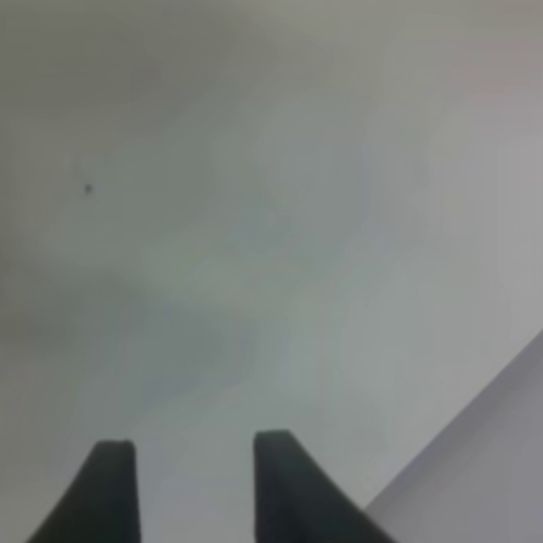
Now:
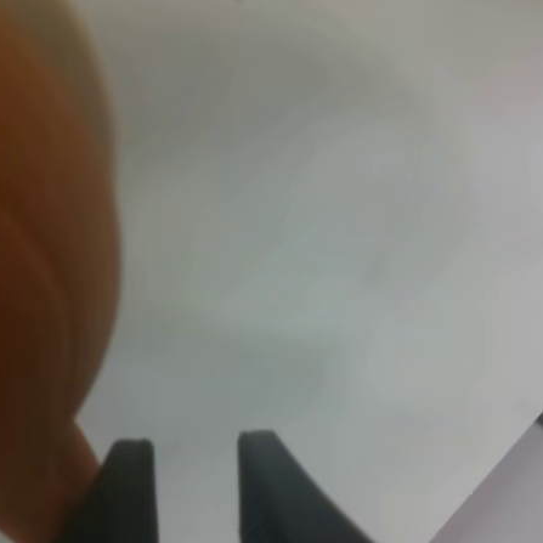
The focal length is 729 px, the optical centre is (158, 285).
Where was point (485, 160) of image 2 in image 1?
[303, 311]
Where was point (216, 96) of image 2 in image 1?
[56, 266]
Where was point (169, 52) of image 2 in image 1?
[12, 234]
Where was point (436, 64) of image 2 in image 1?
[259, 240]
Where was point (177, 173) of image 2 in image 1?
[16, 326]
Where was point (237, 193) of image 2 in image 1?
[73, 340]
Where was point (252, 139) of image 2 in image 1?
[88, 298]
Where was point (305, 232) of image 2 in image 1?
[137, 369]
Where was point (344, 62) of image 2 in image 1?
[175, 239]
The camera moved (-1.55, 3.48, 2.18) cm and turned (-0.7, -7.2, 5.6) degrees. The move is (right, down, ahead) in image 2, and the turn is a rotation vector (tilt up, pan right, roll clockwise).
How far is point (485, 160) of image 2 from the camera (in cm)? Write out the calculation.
Same point in image 1: (303, 311)
Lens distortion: small
With the camera's turn undone = (303, 311) rotated by (0.7, 7.2, -5.6) degrees = (403, 283)
Shift in y = 283 − 160 = 123 px
Pixels from centre = 283 − 285 = -2 px
Depth = (focal length × move down − pixels from centre × move ahead) / shift = (729 × 3.48 − (-2) × 2.18) / 123 = (2536.92 − (-4.36)) / 123 = 2541.28 / 123 = 20.7 cm
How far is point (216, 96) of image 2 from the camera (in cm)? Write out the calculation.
Same point in image 1: (56, 266)
Lens distortion: small
With the camera's turn undone = (56, 266) rotated by (0.7, 7.2, -5.6) degrees = (146, 263)
Shift in y = 263 − 96 = 167 px
Pixels from centre = 263 − 285 = -22 px
Depth = (focal length × move down − pixels from centre × move ahead) / shift = (729 × 3.48 − (-22) × 2.18) / 167 = (2536.92 − (-47.96)) / 167 = 2584.88 / 167 = 15.5 cm
